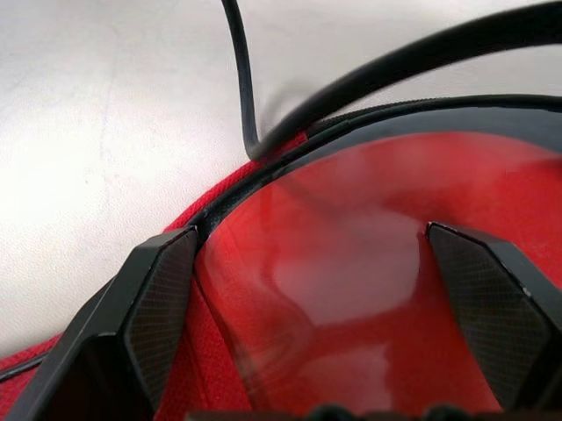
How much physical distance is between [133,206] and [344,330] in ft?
0.261

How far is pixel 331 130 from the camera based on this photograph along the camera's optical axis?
110 mm

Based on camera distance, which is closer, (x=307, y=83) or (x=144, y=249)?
(x=144, y=249)

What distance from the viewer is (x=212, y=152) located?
0.419ft

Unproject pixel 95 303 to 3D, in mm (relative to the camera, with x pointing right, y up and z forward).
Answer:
(-33, -17, 63)

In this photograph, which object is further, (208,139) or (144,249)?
(208,139)

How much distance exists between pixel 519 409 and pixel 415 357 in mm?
24

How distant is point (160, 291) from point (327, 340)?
0.045m

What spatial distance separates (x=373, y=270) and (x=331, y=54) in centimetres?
10.1

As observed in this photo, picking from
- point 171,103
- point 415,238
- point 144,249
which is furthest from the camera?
point 171,103

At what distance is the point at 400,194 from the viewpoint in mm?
107

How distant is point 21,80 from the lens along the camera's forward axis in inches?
5.62

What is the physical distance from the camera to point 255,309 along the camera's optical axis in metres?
0.093

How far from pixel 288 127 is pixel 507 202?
2.85 inches

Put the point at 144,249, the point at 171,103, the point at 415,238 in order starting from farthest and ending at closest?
the point at 171,103 > the point at 415,238 > the point at 144,249

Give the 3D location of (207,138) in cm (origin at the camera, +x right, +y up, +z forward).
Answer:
(-2.6, 2.7, 13.0)

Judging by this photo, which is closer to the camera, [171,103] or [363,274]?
[363,274]

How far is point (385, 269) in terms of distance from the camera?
0.327ft

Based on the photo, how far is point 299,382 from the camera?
0.085 metres

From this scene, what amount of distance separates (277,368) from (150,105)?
10.9 cm

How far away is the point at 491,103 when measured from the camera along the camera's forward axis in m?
0.120

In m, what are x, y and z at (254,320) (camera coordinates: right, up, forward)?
(-0.006, -0.030, 0.092)

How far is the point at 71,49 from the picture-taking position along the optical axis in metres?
0.151
